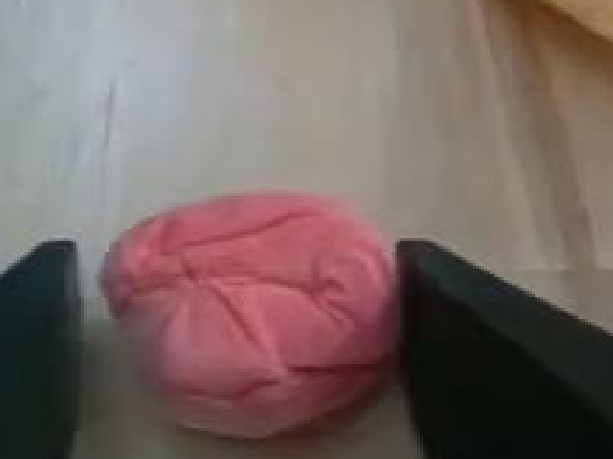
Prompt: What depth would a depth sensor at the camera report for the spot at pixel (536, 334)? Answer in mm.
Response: Roughly 85 mm from the viewpoint.

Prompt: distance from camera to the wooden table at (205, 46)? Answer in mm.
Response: Estimated at 132 mm.

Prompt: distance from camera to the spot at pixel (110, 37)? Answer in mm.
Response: Roughly 132 mm.

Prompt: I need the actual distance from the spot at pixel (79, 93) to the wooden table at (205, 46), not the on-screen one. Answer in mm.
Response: Approximately 20 mm.

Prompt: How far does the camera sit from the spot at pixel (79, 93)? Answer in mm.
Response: It's roughly 128 mm from the lens.

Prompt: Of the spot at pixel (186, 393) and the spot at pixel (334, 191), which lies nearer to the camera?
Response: The nearer one is the spot at pixel (186, 393).

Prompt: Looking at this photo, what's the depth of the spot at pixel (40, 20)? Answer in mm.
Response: About 133 mm from the camera.

